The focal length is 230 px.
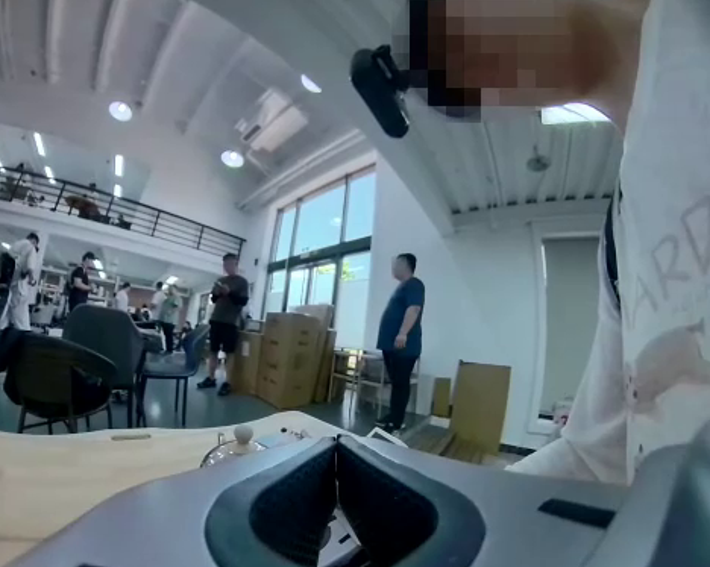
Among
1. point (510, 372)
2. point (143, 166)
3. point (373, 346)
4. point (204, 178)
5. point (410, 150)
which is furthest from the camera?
point (204, 178)

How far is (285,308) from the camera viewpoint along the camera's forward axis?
15.968 feet

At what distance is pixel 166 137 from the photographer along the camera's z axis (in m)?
4.329

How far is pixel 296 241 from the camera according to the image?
526.4 cm

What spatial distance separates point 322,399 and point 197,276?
5.002 metres

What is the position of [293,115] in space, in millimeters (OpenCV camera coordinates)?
(-1114, -3386, 4087)

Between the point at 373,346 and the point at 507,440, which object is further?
the point at 373,346

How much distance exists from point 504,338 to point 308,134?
16.891 ft

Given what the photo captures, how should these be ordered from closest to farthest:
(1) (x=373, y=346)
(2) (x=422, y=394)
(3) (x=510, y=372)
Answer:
(3) (x=510, y=372), (2) (x=422, y=394), (1) (x=373, y=346)

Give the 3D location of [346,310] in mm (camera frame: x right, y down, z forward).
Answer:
(-146, 479, 4141)

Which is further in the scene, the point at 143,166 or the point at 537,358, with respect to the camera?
the point at 143,166

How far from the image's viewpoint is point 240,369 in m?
2.409

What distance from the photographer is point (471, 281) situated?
9.567 feet

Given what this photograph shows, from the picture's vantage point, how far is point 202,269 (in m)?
5.071

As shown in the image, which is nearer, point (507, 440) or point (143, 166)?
point (507, 440)

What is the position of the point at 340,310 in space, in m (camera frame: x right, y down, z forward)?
(-0.262, 0.489, 4.229)

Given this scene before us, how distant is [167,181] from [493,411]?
7.753 metres

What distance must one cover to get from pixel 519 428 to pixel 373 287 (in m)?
2.784

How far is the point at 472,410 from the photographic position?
7.806 ft

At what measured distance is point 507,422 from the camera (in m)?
2.163

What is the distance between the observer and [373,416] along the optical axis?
7.835 feet

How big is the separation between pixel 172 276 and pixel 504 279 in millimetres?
7242

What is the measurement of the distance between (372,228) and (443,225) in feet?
4.430
